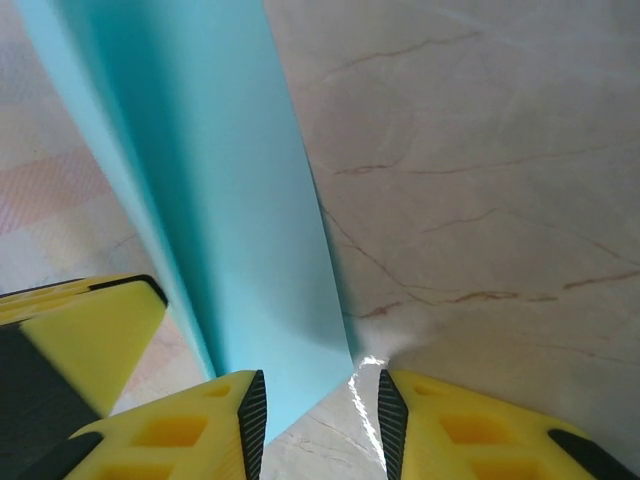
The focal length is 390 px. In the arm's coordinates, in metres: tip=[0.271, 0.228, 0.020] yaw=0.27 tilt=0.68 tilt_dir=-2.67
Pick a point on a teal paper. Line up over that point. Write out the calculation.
Teal paper: pixel (172, 85)
Going straight down, the gripper lands at: (342, 365)
Gap right in the picture ~ -0.041 m
Gap up in the picture ~ 0.063 m
Picture right, in the arm's axes = (cos(yaw), sin(yaw)) = (cos(0.27), sin(0.27)) = (0.964, 0.267)
Picture up, in the arm's axes = (-sin(yaw), cos(yaw)) = (-0.267, 0.964)
Move = gap right * picture right + gap up * picture up = -0.041 * (0.964, 0.267) + 0.063 * (-0.267, 0.964) = (-0.056, 0.050) m
Target = tip + move = (0.271, 0.228) + (-0.056, 0.050) = (0.215, 0.278) m
Distance to move = sqrt((-0.056)**2 + 0.050**2) = 0.075 m
Already lined up (within 0.02 m)? 0.075 >= 0.02, so no
